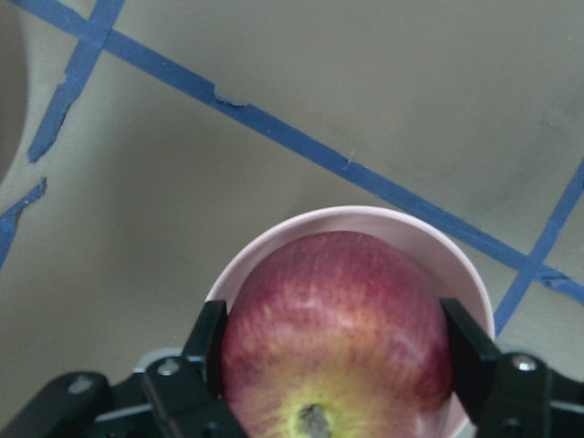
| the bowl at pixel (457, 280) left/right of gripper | right |
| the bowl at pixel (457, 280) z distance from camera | 0.221 meters |
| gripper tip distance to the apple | 0.042 meters |
